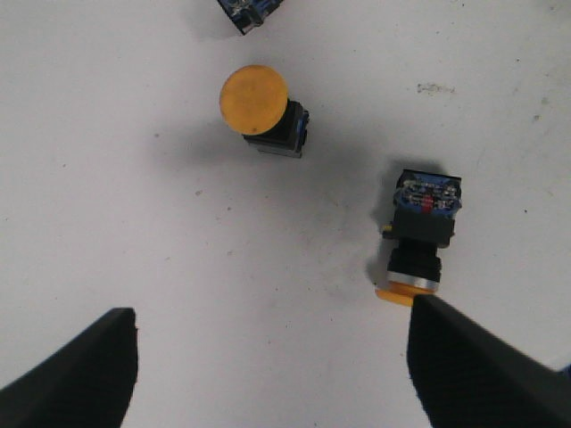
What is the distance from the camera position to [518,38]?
0.274 meters

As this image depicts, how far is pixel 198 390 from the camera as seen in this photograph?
29.3cm

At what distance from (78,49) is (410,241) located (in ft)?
0.936

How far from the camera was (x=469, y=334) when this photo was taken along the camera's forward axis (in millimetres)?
84

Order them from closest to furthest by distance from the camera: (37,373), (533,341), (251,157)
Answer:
(37,373) → (533,341) → (251,157)

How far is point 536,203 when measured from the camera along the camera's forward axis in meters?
0.261

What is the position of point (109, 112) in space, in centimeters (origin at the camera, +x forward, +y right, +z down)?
(33.0, -13.3, -6.1)

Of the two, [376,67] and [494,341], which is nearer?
[494,341]

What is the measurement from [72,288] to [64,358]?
10.67 inches

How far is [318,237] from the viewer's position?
0.287m

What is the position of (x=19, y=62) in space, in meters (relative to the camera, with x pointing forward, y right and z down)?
(0.352, -0.213, -0.105)

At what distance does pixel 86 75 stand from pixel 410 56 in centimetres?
23.9

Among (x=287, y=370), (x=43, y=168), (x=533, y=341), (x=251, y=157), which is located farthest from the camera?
(x=43, y=168)

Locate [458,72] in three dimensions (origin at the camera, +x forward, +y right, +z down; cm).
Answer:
(28.0, 10.9, -7.7)

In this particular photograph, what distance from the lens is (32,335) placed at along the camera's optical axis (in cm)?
32.3

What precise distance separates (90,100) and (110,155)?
4.7 cm

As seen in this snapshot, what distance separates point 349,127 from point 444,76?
2.67 inches

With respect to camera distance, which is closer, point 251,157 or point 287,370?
point 287,370

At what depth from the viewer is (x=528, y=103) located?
268 millimetres

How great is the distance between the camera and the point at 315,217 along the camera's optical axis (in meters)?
0.289

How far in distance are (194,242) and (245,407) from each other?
0.112m

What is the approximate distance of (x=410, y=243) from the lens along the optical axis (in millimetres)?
250

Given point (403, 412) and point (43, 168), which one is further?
point (43, 168)
